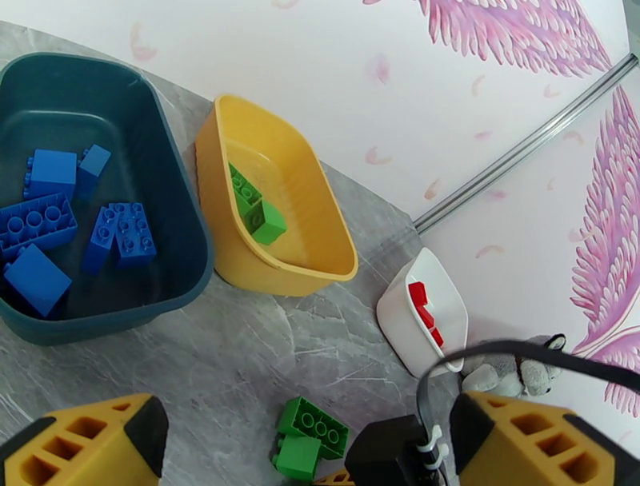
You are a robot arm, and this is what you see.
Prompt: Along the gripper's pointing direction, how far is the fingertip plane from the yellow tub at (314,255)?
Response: 294 mm more.

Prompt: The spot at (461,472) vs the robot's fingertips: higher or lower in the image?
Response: In the image, the spot at (461,472) appears lower than the robot's fingertips.

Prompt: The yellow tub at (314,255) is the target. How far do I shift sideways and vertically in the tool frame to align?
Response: In the gripper frame, pointing the fingers straight at the yellow tub at (314,255) calls for a shift of 4 mm to the right and 104 mm down.

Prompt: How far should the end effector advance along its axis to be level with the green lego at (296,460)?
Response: About 63 mm along the axis.

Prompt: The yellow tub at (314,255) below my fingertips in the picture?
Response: No.

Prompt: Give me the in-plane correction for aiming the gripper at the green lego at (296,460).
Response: Jog 13 mm to the left and 158 mm down.

